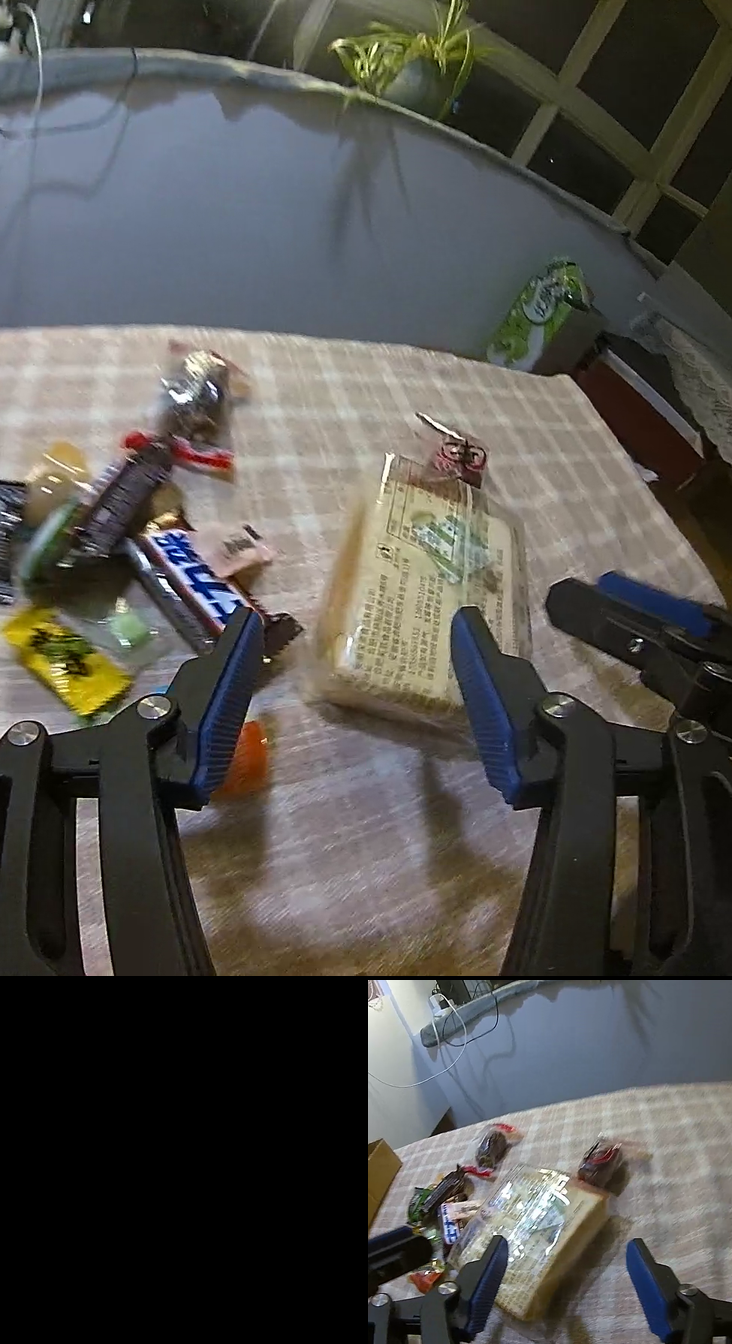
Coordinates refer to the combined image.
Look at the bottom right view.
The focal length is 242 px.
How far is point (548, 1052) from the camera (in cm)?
65.5
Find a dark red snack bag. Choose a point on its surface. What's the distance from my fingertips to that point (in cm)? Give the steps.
Where the fingertips would meet: at (566, 1246), depth ≈ 12.9 cm
Dark red snack bag: at (600, 1164), depth ≈ 20.0 cm
Ahead = object depth - fingertip depth = 20.0 - 12.9 = 7.1 cm
Right of the fingertips ≈ 2.9 cm
Down from the fingertips ≈ -5.0 cm
Straight-line distance = √(ahead² + right² + down²) = √(7.1² + 2.9² + (-5.0)²) = 9.2 cm
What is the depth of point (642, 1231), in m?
0.179
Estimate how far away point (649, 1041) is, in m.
0.592
